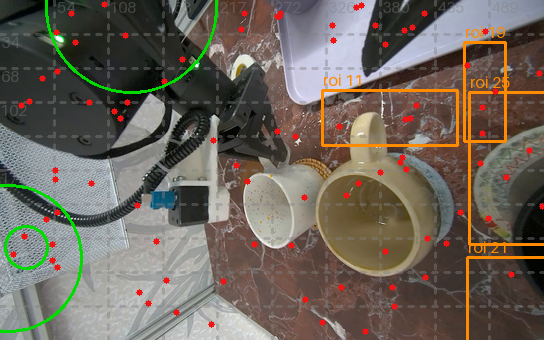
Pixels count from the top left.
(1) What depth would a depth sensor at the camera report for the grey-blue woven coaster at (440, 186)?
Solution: 192 millimeters
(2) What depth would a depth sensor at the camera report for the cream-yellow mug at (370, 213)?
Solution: 237 millimeters
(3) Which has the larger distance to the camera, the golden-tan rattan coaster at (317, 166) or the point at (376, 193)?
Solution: the golden-tan rattan coaster at (317, 166)
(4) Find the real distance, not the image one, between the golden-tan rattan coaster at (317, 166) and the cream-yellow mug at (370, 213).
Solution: 93 millimeters
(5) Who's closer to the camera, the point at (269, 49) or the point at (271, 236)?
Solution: the point at (271, 236)
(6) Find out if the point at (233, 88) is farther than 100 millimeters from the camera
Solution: yes
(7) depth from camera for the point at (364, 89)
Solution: 233 millimeters
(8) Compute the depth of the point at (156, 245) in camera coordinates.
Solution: 578 millimeters
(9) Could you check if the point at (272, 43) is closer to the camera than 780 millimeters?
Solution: yes
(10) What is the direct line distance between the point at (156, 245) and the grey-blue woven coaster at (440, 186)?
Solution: 677 millimeters
